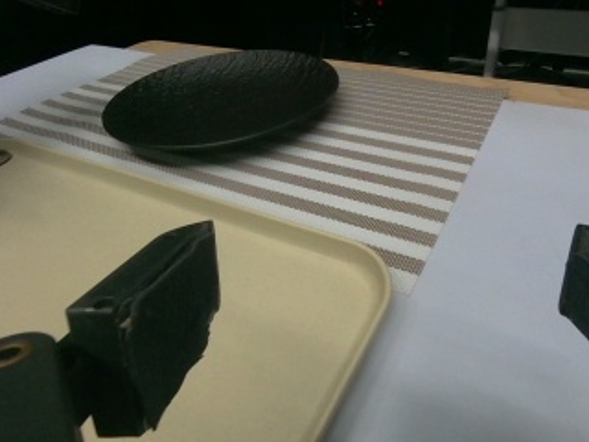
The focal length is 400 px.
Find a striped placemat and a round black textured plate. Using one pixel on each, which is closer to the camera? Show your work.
Striped placemat: at (374, 174), depth ≈ 28.7 cm
Round black textured plate: at (227, 98), depth ≈ 38.3 cm
Comparison: 28.7 < 38.3
Answer: striped placemat
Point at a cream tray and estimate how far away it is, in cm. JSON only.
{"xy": [378, 277], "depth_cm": 20.3}
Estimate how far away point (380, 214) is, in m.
0.254
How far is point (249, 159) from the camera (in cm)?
31.3
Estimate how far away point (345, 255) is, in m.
0.217
